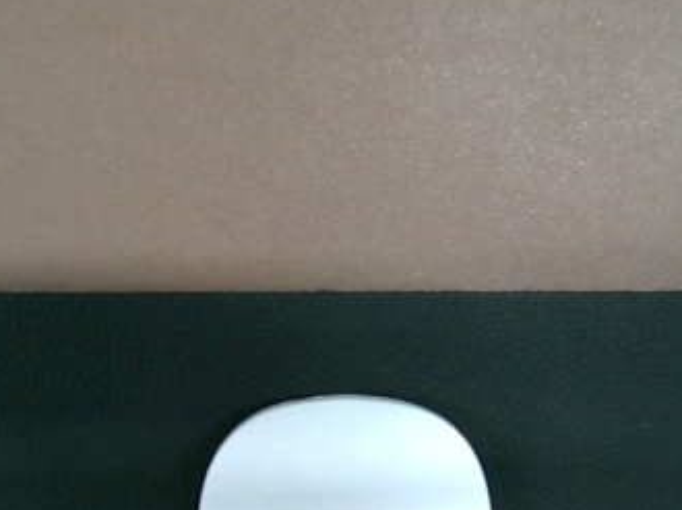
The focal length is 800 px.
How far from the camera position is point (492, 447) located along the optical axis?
0.16m

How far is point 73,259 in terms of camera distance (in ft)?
0.51

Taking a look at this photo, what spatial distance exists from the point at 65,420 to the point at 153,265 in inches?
1.40

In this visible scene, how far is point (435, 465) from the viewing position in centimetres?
15.1

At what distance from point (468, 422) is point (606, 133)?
0.212 ft

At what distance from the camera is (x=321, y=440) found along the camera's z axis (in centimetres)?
15.0

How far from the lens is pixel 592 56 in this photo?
16.0 centimetres

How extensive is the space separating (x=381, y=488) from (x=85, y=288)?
0.07 metres

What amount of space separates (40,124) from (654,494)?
0.475 feet

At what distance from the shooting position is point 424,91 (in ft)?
0.52

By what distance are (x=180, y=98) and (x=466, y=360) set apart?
7.5 cm

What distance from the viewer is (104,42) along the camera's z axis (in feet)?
0.51

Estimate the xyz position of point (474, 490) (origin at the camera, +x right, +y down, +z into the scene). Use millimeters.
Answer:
(26, 46, 152)

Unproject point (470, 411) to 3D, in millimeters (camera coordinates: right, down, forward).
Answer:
(27, 32, 162)

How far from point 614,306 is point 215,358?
8.2 cm

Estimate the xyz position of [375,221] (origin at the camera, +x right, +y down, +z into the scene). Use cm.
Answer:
(0.7, -0.6, 15.9)

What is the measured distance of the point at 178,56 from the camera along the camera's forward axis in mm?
155

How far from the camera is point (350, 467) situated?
149 mm
